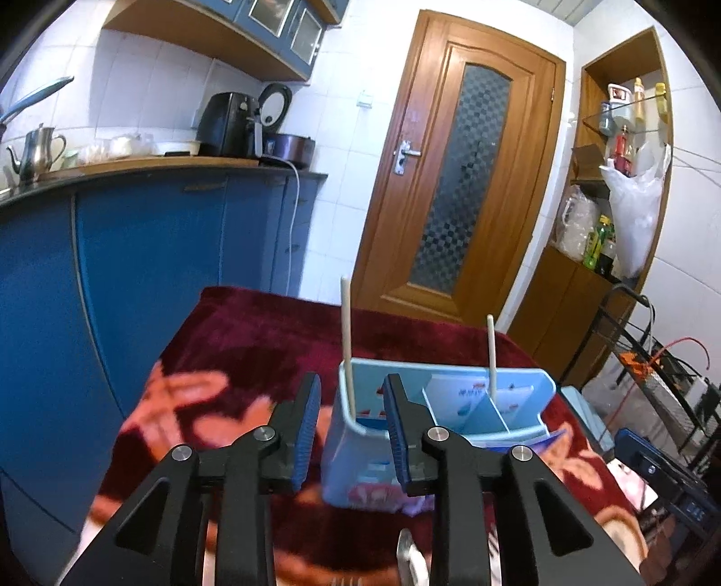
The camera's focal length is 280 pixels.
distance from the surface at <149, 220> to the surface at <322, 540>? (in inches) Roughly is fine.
24 in
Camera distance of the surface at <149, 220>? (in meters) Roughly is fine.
0.45 m
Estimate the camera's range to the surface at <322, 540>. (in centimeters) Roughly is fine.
15 cm
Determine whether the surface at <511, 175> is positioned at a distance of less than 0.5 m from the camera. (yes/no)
no
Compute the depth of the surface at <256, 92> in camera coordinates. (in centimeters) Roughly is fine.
113 cm
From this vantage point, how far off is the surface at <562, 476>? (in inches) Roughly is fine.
8 in
